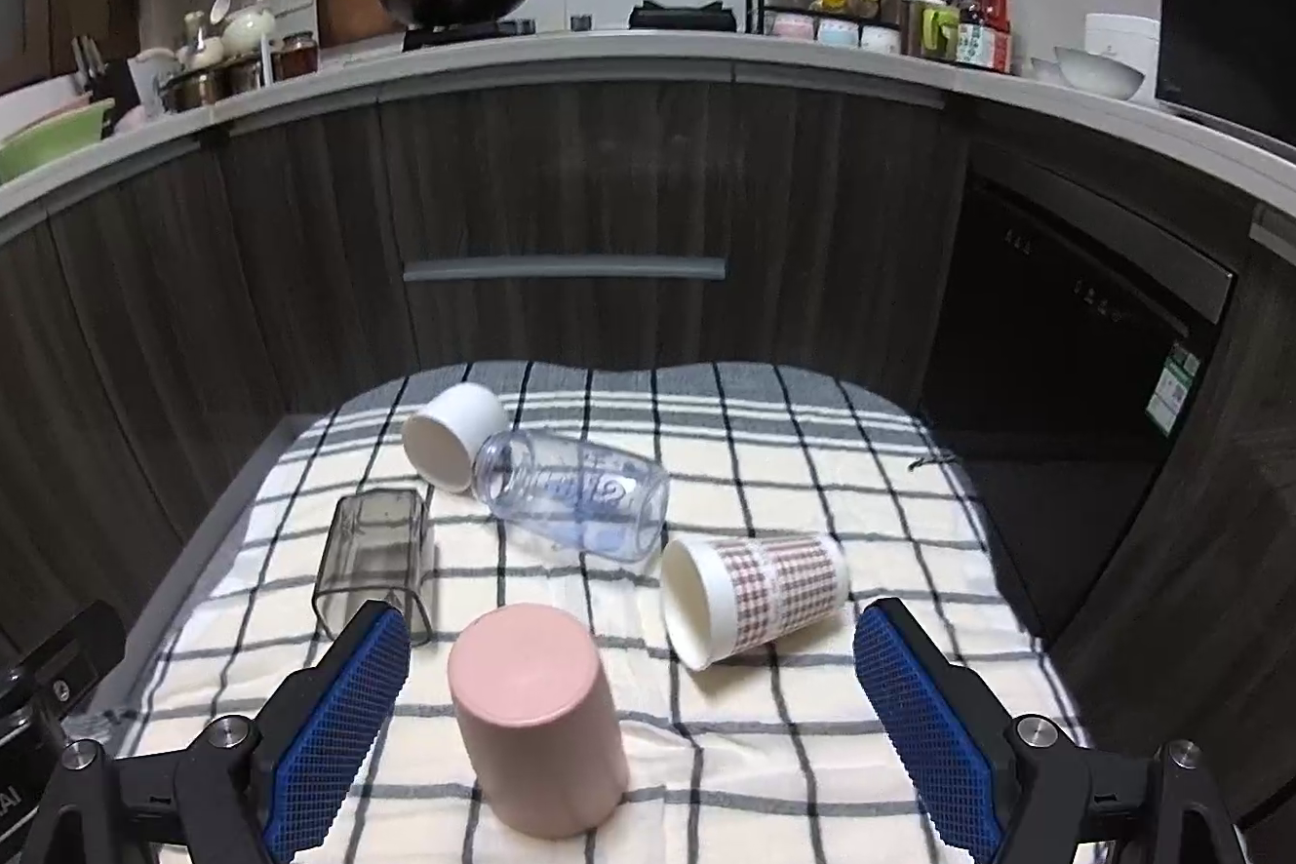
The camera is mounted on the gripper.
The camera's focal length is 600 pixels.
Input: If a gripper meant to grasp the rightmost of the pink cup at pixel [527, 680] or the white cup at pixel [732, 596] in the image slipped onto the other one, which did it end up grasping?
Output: the pink cup
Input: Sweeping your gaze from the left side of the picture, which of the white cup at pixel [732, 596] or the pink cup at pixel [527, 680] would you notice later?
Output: the white cup
